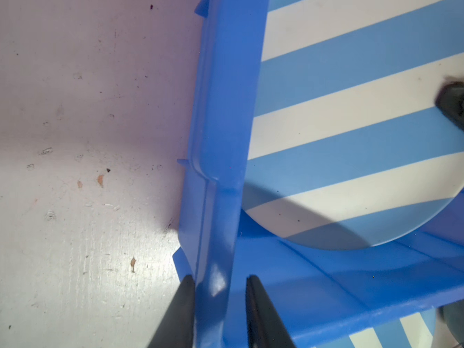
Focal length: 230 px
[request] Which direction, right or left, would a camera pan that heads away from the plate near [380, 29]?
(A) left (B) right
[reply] (A)
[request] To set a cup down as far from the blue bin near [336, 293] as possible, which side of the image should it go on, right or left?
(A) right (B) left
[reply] (B)
